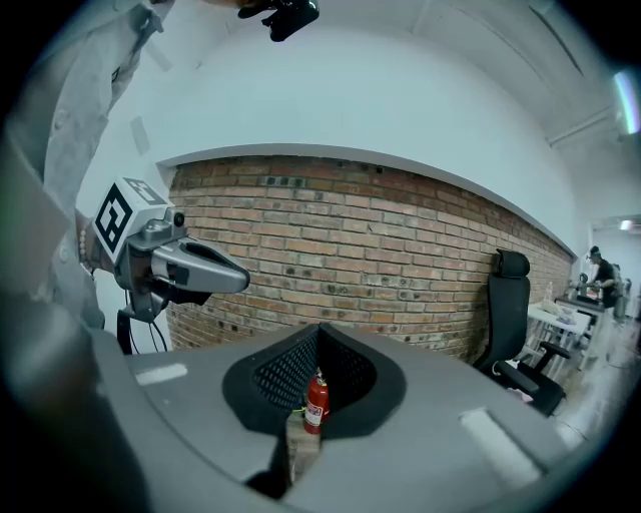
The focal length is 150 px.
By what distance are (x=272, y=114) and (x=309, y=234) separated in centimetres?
58.1

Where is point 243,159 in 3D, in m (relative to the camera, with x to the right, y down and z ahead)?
(-0.413, -0.491, 0.683)

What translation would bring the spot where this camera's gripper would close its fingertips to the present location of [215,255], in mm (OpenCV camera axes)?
(-135, -47, 73)

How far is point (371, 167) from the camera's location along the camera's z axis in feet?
2.187

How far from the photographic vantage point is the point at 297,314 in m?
0.687

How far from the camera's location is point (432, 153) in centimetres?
50.6

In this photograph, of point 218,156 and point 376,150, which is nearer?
point 376,150

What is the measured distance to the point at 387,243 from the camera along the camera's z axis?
67.4 centimetres

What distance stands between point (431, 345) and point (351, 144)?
110.0 cm

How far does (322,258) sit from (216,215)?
1.955ft

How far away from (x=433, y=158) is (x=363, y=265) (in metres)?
0.579

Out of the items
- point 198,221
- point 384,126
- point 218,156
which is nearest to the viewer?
point 384,126

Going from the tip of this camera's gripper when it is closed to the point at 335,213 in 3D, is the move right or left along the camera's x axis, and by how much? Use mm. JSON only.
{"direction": "right", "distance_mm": 71}

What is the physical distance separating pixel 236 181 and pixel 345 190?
557mm

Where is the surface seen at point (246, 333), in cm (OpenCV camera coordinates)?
(-39.4, 43.3, 69.6)

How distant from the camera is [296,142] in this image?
52.3 cm

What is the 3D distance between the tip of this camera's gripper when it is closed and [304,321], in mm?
649

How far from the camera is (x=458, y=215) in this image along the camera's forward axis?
658mm

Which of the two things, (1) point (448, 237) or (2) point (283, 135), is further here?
(1) point (448, 237)

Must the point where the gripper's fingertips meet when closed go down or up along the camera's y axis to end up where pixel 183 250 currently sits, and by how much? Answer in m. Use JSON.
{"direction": "up", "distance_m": 0.054}

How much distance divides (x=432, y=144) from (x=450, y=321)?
3.055ft

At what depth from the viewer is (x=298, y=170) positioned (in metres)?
0.677

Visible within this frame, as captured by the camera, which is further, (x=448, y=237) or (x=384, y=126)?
(x=448, y=237)

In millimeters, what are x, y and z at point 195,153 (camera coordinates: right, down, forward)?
(-637, -498, 553)

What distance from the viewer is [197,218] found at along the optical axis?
0.698 meters

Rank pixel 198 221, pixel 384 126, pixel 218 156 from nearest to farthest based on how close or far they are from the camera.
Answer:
pixel 384 126 < pixel 218 156 < pixel 198 221

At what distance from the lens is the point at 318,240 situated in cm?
68.1
